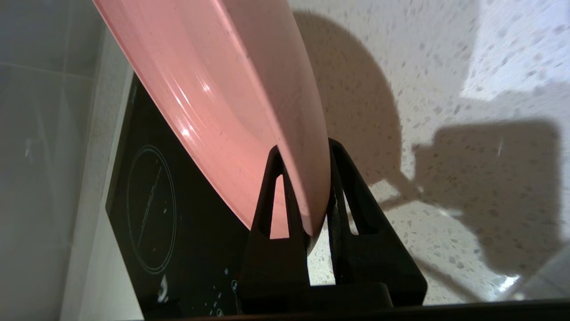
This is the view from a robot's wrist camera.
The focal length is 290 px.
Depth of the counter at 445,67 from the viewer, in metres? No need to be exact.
Depth: 0.16 metres.

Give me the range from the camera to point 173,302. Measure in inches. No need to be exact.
Somewhere near 16 inches.

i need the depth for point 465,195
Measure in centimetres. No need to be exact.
About 15 centimetres from the camera.

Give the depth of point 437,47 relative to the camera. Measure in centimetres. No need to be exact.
Around 16 centimetres.

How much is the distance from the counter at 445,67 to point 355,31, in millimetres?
Around 69 millimetres, point to point.

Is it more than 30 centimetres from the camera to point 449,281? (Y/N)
N.

